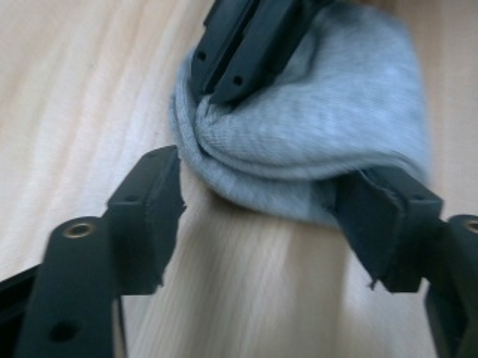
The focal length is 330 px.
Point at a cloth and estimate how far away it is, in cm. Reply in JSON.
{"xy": [309, 118], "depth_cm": 8.3}
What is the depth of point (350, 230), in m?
0.088
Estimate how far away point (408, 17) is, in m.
0.161
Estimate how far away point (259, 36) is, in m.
0.086
